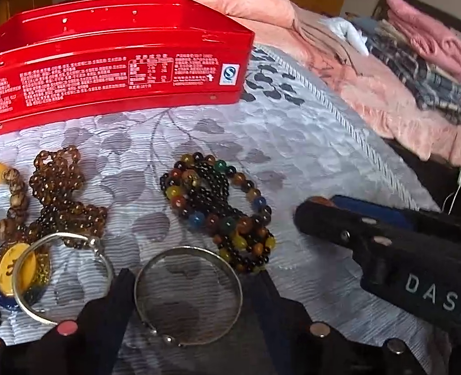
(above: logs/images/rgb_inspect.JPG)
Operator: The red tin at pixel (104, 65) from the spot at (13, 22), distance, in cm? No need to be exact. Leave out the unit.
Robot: 23
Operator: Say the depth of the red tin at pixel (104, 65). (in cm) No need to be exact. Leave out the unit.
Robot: 17
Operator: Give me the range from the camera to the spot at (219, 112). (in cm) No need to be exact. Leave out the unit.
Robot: 23
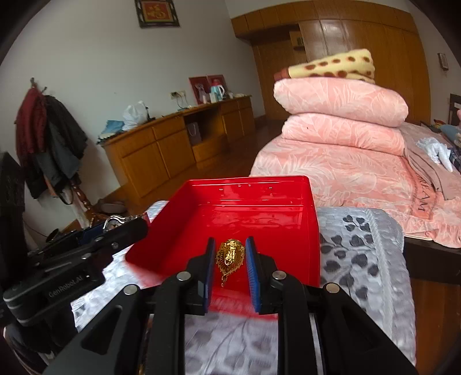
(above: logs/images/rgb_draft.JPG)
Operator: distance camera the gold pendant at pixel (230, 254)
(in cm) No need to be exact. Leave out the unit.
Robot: 12
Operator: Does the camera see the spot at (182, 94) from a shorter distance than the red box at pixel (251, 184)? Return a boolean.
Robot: false
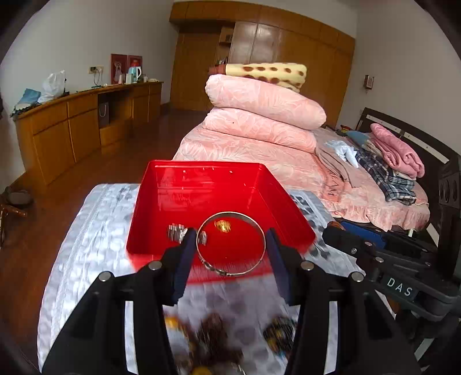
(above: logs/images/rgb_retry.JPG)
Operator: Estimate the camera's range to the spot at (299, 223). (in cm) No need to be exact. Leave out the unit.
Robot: 27
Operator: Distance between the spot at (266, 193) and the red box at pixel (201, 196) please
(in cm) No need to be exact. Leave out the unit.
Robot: 14
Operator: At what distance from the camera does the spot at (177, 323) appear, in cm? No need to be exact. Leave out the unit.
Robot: 15
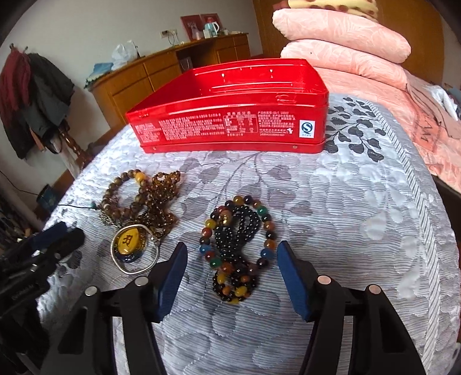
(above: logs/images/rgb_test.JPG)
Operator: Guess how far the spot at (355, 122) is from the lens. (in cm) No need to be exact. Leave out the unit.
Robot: 21
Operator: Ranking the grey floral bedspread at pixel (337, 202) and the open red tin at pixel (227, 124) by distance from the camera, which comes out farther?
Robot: open red tin
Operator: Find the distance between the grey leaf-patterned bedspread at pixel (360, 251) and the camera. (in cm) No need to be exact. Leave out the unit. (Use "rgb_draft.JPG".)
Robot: 21
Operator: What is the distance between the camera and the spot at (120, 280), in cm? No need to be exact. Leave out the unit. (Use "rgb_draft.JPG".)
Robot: 25
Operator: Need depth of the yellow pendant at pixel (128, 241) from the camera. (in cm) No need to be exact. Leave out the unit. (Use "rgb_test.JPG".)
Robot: 14
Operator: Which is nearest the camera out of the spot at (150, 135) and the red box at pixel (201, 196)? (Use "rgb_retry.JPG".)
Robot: red box at pixel (201, 196)
